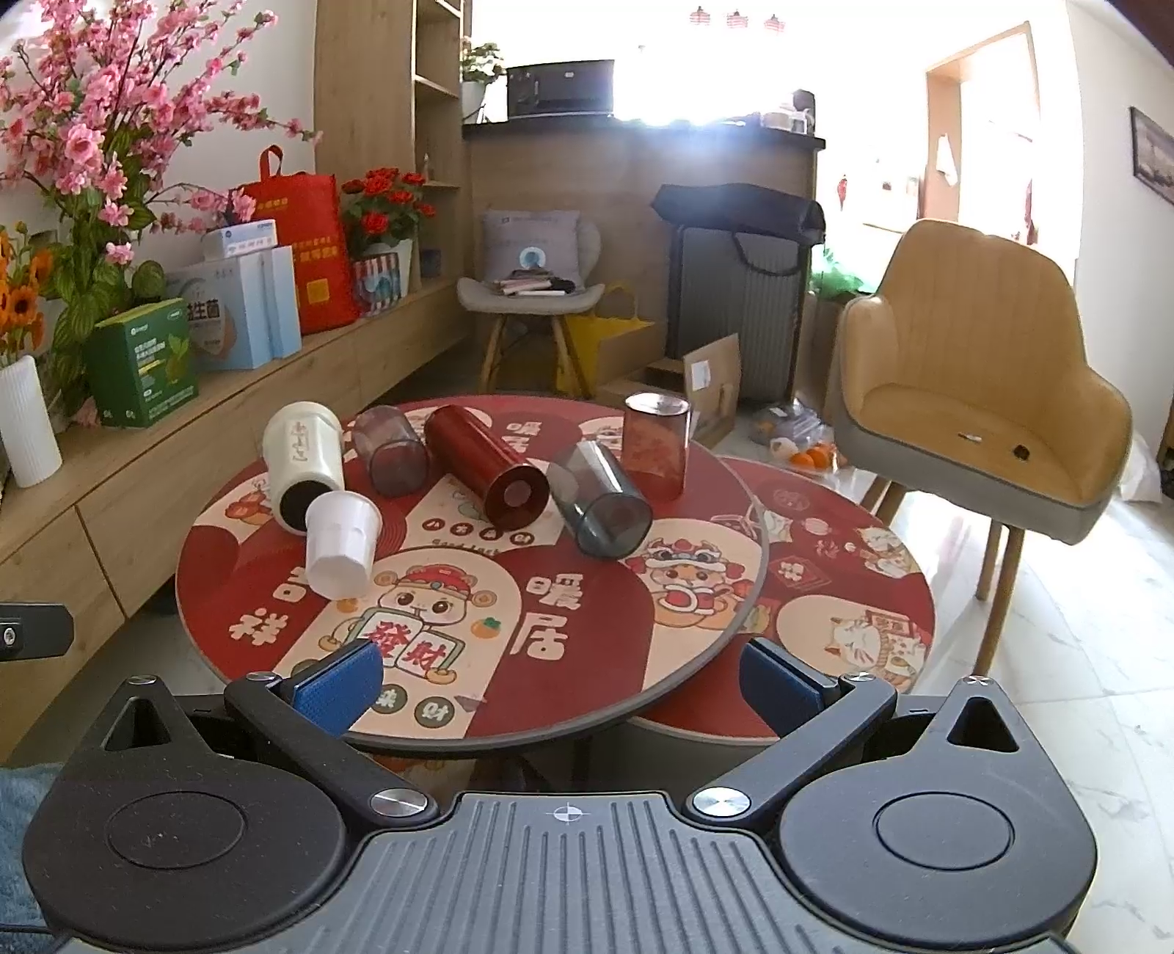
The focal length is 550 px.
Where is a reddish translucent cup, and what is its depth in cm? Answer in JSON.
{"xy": [654, 443], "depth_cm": 51.9}
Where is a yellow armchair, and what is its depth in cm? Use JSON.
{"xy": [984, 412], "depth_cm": 85.6}
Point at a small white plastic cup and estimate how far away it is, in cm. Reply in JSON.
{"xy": [339, 541], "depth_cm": 37.8}
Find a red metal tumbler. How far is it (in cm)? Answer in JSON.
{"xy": [485, 465], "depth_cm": 47.3}
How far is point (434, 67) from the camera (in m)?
1.499
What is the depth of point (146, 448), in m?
0.680
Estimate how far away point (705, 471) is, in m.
0.596
